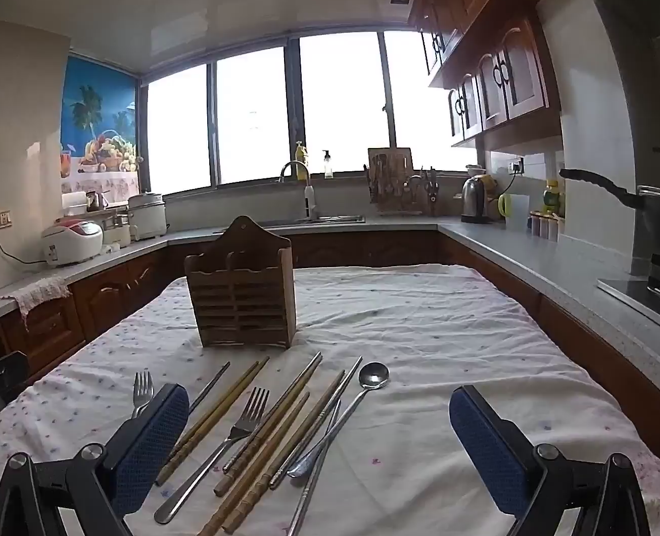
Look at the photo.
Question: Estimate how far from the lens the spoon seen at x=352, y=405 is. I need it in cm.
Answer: 29.3 cm from the camera.

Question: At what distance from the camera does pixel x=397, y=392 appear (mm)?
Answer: Roughly 311 mm.

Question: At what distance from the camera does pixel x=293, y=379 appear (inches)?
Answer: Pixel x=293, y=379 sits about 13.8 in away.

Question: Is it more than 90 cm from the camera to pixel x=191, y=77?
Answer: Yes.

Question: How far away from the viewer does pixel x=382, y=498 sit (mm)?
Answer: I'd estimate 180 mm.

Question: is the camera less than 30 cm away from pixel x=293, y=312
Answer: No.

